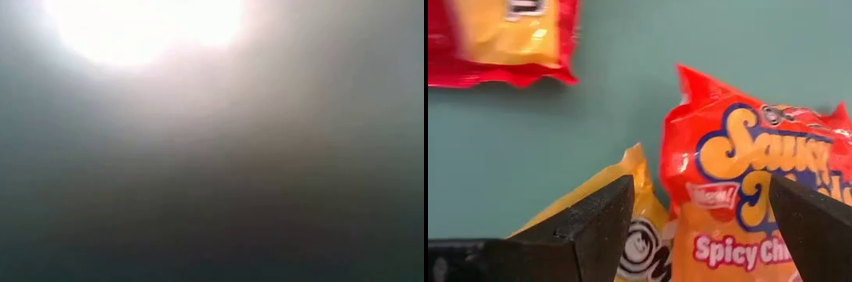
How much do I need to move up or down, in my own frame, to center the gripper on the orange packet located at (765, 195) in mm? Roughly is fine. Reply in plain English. According to the wrist camera, the orange packet located at (765, 195) sits relative to the claw's center line at 3 mm down.
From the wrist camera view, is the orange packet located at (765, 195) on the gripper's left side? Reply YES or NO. NO
